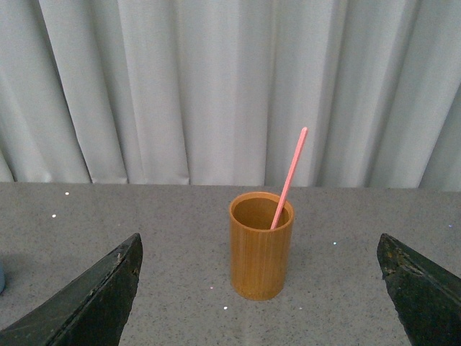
What tool-frame translation puts the tip on the holder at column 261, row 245?
(A) left: 2.8 centimeters, down: 17.4 centimeters, forward: 18.0 centimeters (B) right: 2.8 centimeters, down: 17.4 centimeters, forward: 18.0 centimeters (C) right: 2.8 centimeters, up: 17.4 centimeters, forward: 18.0 centimeters (D) left: 2.8 centimeters, up: 17.4 centimeters, forward: 18.0 centimeters

B

